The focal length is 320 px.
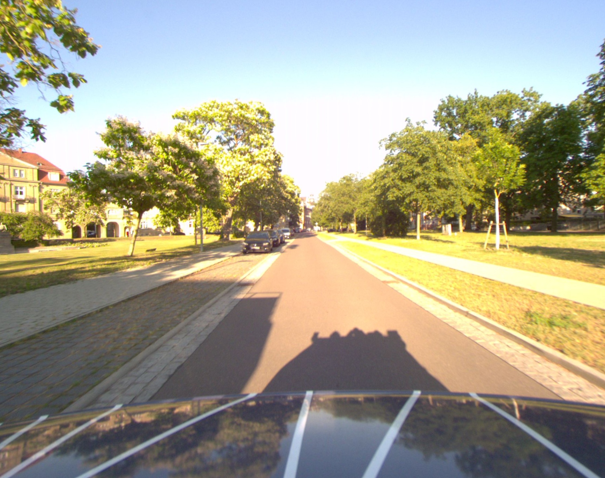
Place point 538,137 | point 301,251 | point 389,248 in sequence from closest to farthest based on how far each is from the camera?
point 389,248, point 301,251, point 538,137

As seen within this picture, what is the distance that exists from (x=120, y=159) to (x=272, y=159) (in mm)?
17910

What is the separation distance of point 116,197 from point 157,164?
7.13ft

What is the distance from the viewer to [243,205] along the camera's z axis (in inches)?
1766

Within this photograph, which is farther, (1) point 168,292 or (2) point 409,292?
(1) point 168,292

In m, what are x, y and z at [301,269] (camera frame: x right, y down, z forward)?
(0.01, 1.24, 12.99)

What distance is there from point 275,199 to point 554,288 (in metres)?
64.1

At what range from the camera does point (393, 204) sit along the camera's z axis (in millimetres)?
31952

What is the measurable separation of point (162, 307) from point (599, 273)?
1092 cm

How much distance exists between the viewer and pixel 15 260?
28.3 m

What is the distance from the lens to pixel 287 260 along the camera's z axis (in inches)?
662

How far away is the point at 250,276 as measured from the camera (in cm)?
1169

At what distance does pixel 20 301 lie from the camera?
7.51m

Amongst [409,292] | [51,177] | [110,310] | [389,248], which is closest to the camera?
[110,310]

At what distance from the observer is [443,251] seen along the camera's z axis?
53.6ft

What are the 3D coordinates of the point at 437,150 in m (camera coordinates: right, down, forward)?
(9.95, -6.49, 22.91)

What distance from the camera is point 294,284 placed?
9.73 metres

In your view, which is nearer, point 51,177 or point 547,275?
point 547,275

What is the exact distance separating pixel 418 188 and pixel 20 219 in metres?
63.9

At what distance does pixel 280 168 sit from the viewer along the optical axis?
39.6 metres

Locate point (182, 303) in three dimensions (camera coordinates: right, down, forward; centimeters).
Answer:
(-279, 150, 757)

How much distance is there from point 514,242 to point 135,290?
21667 millimetres

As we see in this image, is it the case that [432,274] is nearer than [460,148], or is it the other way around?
[432,274]
